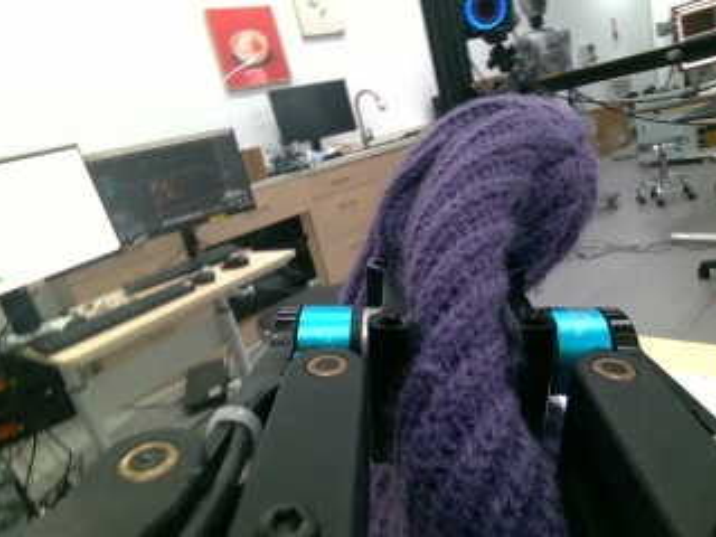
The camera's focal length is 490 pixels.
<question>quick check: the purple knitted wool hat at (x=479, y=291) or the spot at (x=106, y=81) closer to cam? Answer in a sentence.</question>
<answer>The purple knitted wool hat at (x=479, y=291) is the nearer one.</answer>
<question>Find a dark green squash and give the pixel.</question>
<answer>No dark green squash in view, so I can't say.</answer>
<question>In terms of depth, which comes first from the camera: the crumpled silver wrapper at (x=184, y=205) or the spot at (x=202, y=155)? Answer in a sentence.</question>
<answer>This image doesn't seem to have a crumpled silver wrapper in it.</answer>
